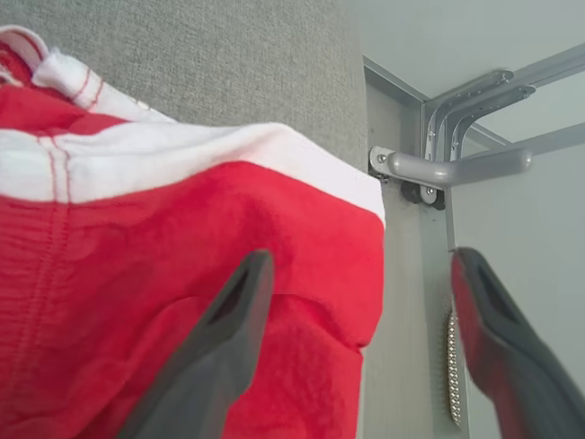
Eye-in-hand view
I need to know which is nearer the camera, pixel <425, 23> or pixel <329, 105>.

Pixel <329, 105>

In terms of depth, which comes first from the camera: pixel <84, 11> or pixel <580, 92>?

Pixel <84, 11>

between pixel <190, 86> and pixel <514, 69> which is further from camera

Pixel <514, 69>

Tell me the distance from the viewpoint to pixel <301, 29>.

Around 29.8 centimeters

